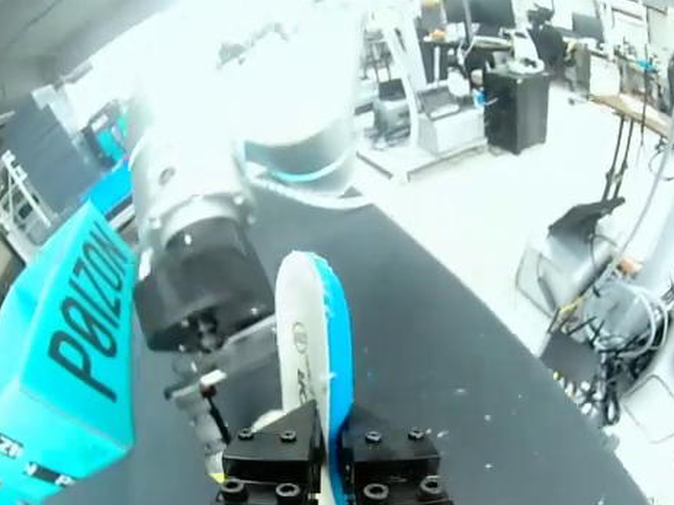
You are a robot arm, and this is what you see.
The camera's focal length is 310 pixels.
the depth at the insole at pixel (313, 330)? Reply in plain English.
The z-distance from the camera to the insole at pixel (313, 330) is 4.1 in.
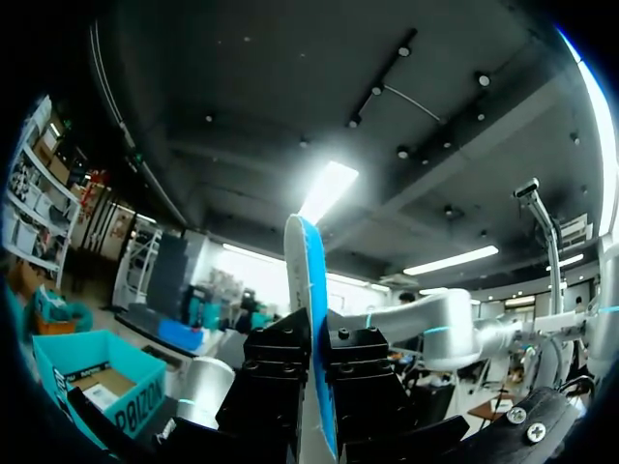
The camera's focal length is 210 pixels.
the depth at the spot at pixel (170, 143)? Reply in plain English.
The z-distance from the camera to the spot at pixel (170, 143) is 86.2 in.
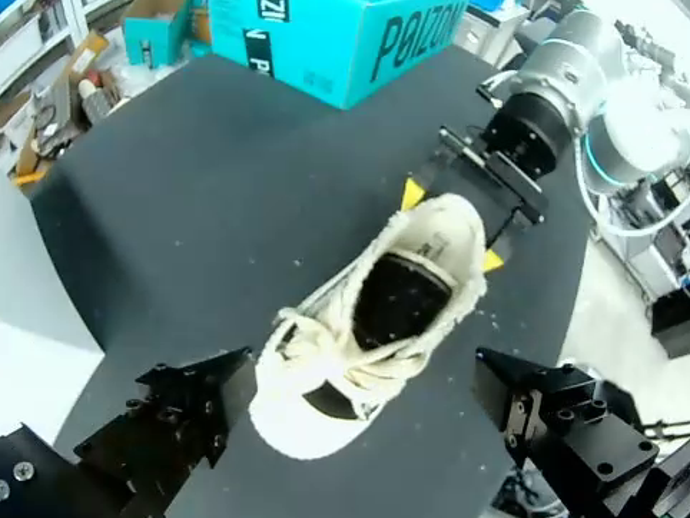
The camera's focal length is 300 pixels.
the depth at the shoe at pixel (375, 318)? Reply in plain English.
The z-distance from the camera to the shoe at pixel (375, 318) is 7.7 in.
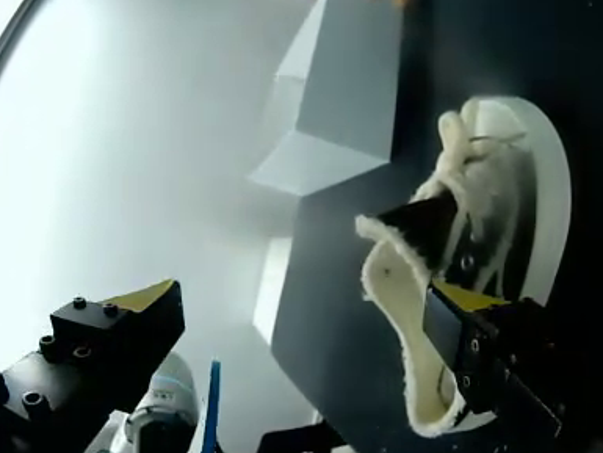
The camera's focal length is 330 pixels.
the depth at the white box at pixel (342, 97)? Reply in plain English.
The z-distance from the camera to the white box at pixel (342, 97) is 16.7 in.
